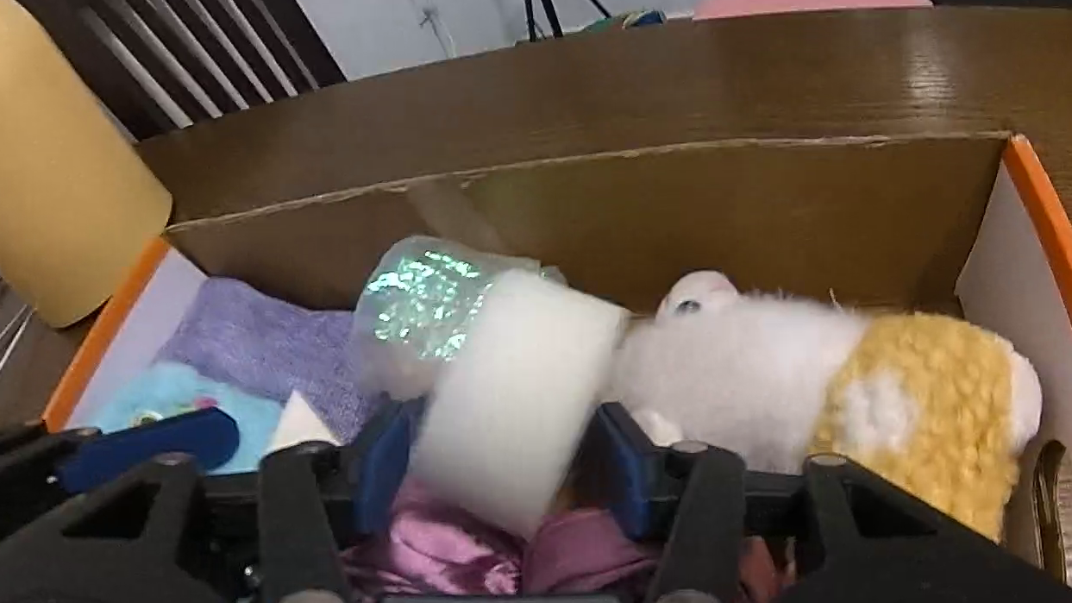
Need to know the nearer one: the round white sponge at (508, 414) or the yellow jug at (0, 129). round white sponge
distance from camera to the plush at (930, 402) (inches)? 4.4
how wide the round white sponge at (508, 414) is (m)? 0.030
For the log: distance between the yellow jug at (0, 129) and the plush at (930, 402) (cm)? 44.8
